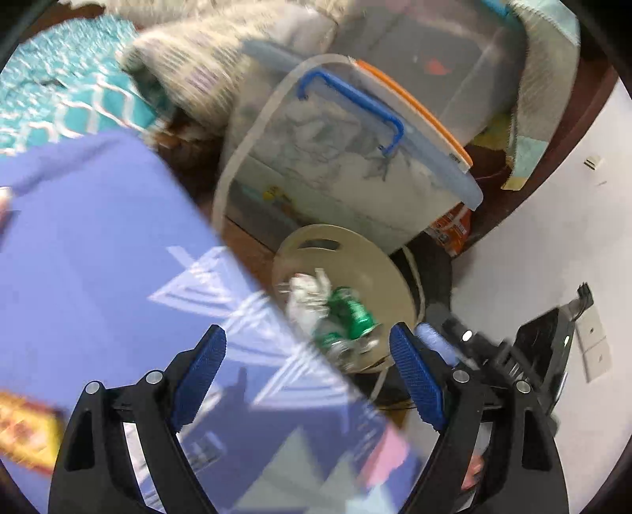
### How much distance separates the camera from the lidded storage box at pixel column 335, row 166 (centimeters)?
In camera coordinates, the lidded storage box at pixel column 335, row 166 has a depth of 34.5 centimeters.

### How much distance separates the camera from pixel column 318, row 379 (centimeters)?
In camera coordinates, pixel column 318, row 379 has a depth of 19.3 centimeters.

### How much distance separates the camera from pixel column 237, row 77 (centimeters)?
In camera coordinates, pixel column 237, row 77 has a depth of 33.5 centimeters.

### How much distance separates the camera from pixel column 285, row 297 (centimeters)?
In camera coordinates, pixel column 285, row 297 has a depth of 35.1 centimeters.

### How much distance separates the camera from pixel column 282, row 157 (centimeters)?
In camera coordinates, pixel column 282, row 157 has a depth of 36.9 centimeters.

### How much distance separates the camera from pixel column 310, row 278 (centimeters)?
In camera coordinates, pixel column 310, row 278 has a depth of 38.2 centimeters.

